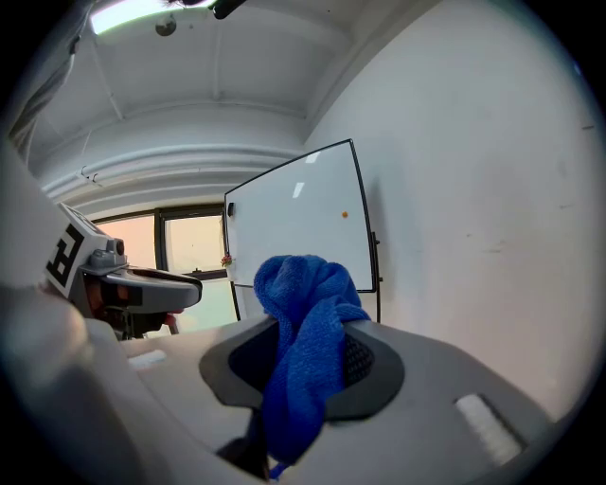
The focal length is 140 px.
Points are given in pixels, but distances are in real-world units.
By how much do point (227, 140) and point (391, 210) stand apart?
1.915m

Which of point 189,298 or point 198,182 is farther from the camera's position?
point 198,182

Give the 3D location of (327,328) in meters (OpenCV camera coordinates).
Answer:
(0.014, 0.050, 0.074)

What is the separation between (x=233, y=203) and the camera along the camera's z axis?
4.004 feet

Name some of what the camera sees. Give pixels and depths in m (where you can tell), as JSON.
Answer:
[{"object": "whiteboard", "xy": [297, 233], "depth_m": 0.934}, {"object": "blue cloth", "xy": [301, 332]}]

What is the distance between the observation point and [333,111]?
1.206 meters

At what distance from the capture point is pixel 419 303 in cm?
68.6

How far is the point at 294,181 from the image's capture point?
936mm

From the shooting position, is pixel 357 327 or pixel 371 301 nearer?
pixel 357 327

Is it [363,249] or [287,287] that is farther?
[363,249]

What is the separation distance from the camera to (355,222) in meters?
0.764

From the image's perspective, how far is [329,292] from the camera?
9.8 centimetres

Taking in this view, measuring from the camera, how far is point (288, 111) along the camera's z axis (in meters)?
1.769

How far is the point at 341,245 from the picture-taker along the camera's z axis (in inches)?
31.74

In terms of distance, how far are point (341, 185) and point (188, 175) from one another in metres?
1.621

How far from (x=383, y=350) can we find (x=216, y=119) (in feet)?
7.850

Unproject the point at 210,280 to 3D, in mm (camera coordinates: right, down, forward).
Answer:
(-1184, 507, 1621)

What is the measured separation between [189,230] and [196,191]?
1.757 feet
